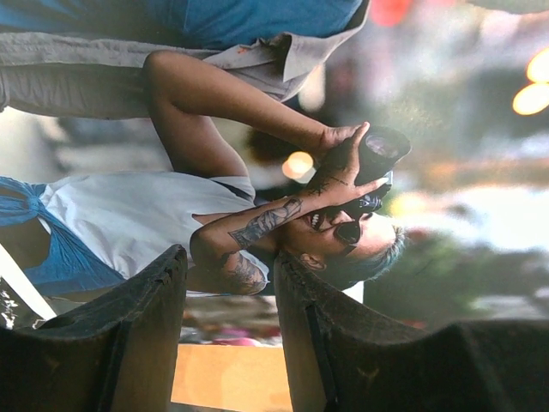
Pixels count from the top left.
Find the distance between the spot at pixel [96, 62] and the camera. (in centimetres) Return JSON. Answer: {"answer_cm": 10.1}
Measure the spot at pixel [428, 41] to the spot at pixel [137, 395], straight line. (in centimetres) Return JSON. Answer: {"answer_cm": 10.3}
Now find how far the spot at pixel [421, 175] is from the spot at pixel [208, 300]. (in centimetres) Return JSON. Answer: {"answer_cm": 10.7}
Which of the spot at pixel [137, 395] or the spot at pixel [201, 337] is the shorter distance from the camera? Return JSON. Answer: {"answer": "spot at pixel [137, 395]"}
For this photo, is the spot at pixel [208, 300] or the spot at pixel [428, 41] closer to the camera? Return JSON. Answer: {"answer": "spot at pixel [428, 41]"}
